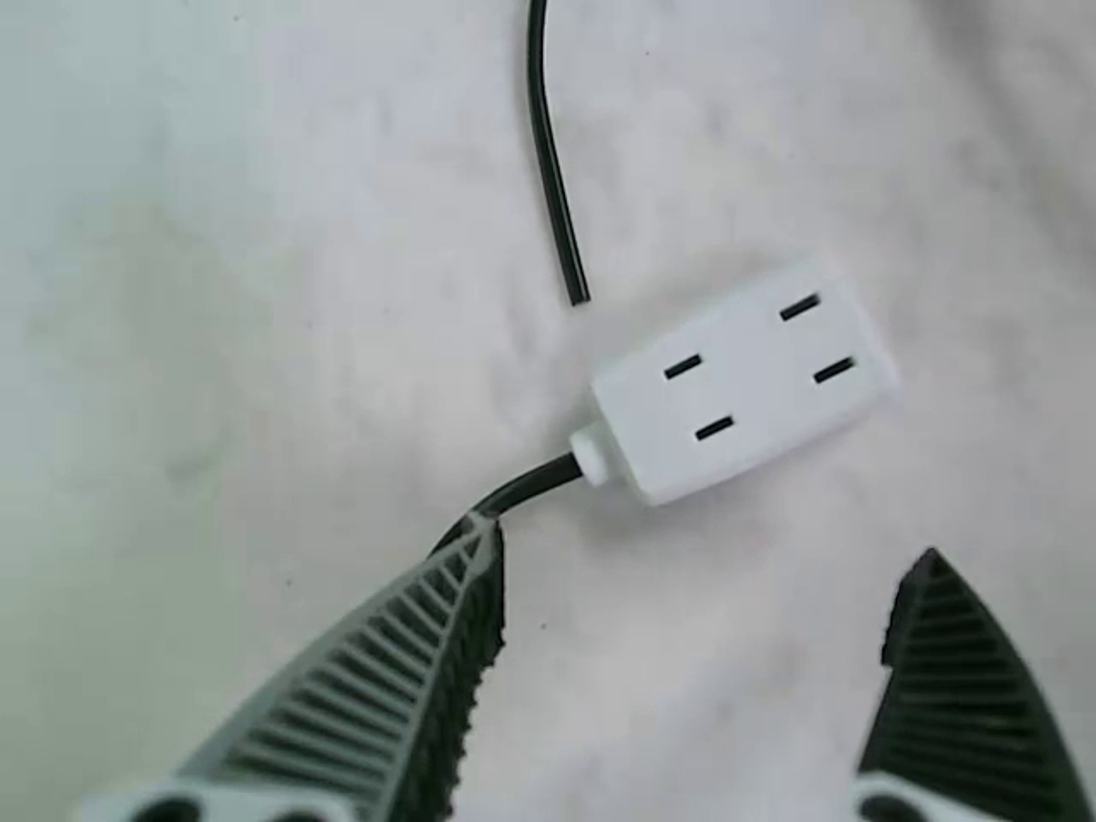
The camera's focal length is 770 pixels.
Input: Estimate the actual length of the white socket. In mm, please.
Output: 46 mm.
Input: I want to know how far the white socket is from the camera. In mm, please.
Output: It's roughly 130 mm from the lens.
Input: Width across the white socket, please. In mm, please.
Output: 27 mm, roughly.
